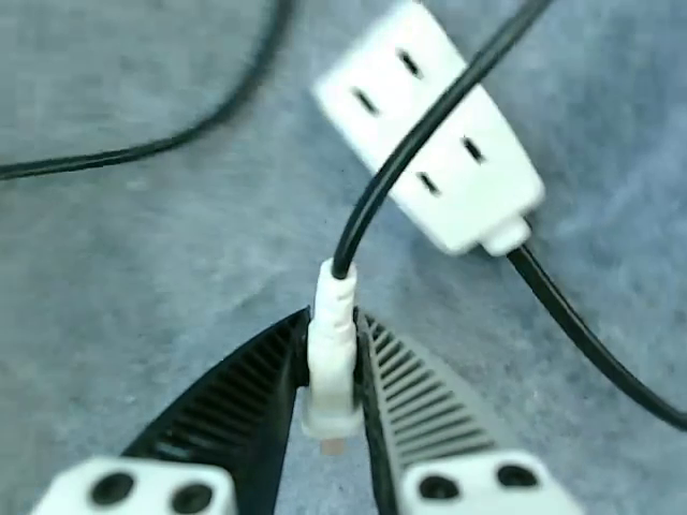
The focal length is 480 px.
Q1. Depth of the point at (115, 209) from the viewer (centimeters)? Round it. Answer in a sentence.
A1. The distance from the camera to the point at (115, 209) is 15 centimeters.

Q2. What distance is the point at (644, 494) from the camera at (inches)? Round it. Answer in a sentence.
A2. The camera is separated from the point at (644, 494) by 6 inches.

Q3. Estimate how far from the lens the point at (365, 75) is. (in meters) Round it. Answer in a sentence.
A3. The range from the camera to the point at (365, 75) is 0.10 meters.

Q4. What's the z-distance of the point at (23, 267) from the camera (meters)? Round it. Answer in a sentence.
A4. Seen from the camera, the point at (23, 267) lies at a depth of 0.16 meters.

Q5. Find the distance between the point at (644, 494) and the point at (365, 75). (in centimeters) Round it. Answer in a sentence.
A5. A straight line from the point at (644, 494) to the point at (365, 75) would be 15 centimeters long.

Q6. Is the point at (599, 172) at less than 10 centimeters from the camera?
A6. no

